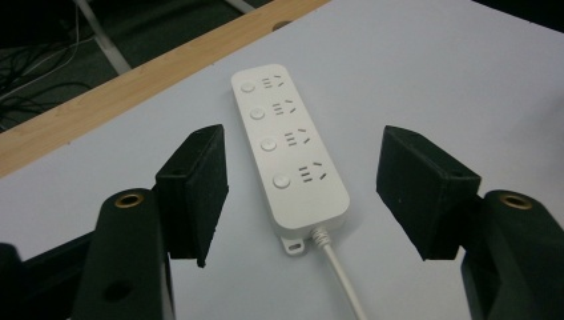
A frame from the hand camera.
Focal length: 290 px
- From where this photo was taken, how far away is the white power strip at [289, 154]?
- 27.4 cm.
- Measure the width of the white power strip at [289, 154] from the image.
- 6.9 cm.
